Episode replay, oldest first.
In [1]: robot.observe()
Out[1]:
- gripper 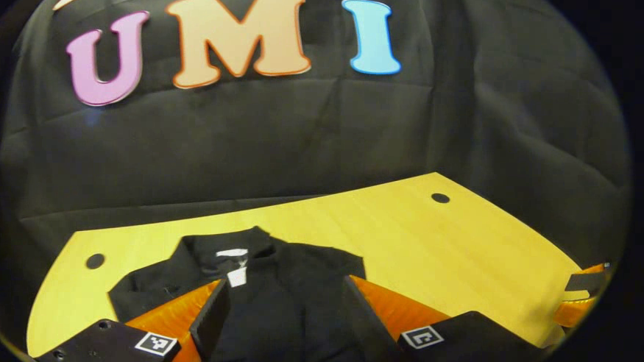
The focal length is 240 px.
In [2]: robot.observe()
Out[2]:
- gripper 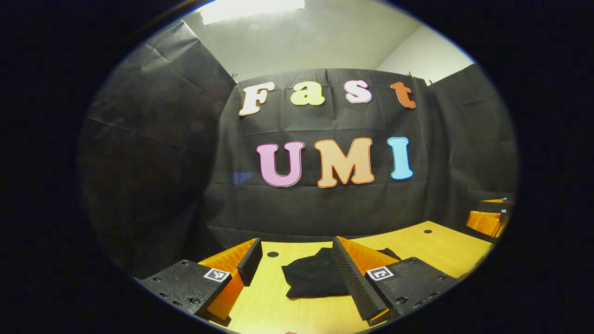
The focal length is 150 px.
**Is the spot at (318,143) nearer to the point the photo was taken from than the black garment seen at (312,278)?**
Nope.

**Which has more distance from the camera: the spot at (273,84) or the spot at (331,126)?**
The spot at (273,84).

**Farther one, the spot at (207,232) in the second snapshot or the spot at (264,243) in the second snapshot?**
The spot at (207,232) in the second snapshot.

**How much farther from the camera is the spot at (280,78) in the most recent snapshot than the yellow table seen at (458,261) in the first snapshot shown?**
60.1 cm.

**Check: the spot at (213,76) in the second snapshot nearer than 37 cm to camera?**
Nope.

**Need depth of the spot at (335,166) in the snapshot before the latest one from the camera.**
Approx. 64.8 cm.

